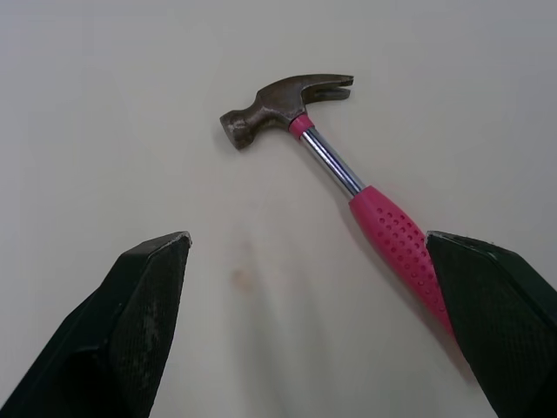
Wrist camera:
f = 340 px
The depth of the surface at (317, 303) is sixteen centimetres.
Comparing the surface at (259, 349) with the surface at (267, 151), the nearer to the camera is the surface at (259, 349).
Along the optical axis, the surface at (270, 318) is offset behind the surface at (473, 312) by eight centimetres.
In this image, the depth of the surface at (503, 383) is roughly seven centimetres.
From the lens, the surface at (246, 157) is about nineteen centimetres away.
